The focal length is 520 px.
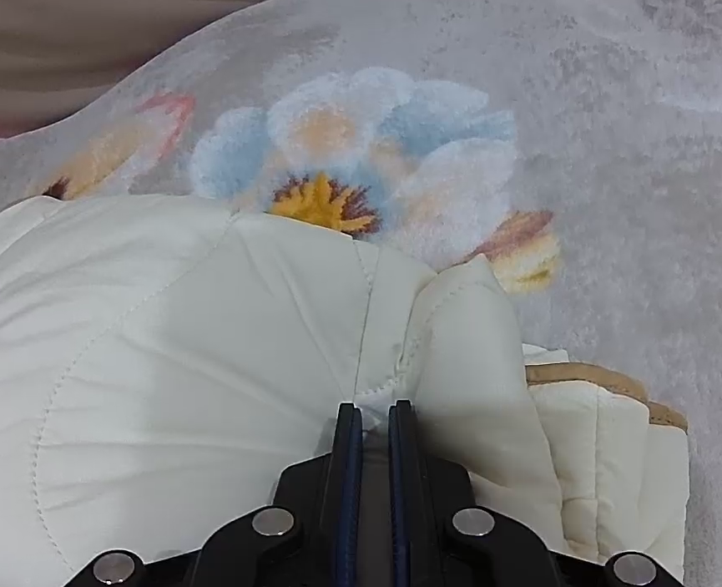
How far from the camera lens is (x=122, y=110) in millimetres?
374

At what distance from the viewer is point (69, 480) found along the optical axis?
0.09m

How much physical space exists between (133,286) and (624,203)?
174mm

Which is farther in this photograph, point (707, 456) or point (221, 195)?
point (221, 195)

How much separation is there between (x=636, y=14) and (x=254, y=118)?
232 millimetres

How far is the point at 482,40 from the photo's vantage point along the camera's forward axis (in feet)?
0.87

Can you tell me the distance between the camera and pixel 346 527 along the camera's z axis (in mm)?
79

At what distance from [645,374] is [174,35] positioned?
17.75 inches

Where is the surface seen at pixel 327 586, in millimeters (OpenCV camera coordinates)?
(-5, 43, 67)

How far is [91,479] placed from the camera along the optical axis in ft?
0.30

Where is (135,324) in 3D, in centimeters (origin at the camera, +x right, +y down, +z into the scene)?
(-5.5, 0.7, 11.7)

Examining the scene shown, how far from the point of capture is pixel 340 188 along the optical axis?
0.24 metres

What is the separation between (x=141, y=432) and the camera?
0.332 feet

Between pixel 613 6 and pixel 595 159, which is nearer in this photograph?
pixel 595 159

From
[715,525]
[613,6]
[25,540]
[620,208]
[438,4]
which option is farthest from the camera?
[438,4]

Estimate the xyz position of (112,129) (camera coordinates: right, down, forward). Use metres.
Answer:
(-0.190, -0.124, 0.345)

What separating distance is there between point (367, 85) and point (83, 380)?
217mm

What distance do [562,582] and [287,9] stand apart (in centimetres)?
39.6

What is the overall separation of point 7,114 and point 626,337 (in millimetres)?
598

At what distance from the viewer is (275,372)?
0.386 feet

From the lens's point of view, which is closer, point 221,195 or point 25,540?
point 25,540

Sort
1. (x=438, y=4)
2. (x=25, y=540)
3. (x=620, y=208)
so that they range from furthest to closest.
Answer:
(x=438, y=4) → (x=620, y=208) → (x=25, y=540)

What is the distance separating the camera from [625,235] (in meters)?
0.17
